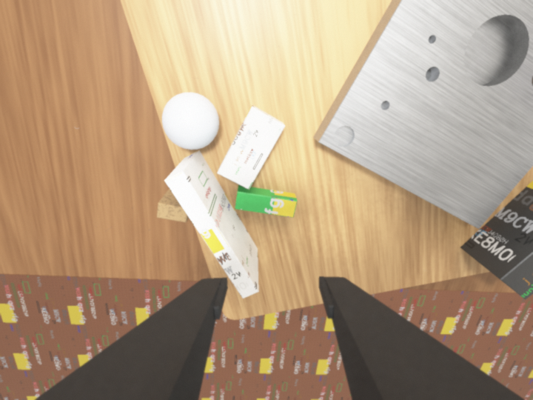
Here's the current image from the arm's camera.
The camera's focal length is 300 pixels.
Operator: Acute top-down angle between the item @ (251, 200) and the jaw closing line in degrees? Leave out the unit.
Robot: 11
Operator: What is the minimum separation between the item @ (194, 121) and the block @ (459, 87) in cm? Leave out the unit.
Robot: 8.0
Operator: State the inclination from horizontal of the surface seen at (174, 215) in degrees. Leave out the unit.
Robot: 0
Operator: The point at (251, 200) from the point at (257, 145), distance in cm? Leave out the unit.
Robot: 4.9
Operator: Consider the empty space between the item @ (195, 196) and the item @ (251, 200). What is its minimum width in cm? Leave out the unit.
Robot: 0.5
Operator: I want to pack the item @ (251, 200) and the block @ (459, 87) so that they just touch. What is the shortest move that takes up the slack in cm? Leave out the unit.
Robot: 5.3
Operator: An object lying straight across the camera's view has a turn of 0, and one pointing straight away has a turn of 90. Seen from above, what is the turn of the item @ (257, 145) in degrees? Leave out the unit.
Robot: 61
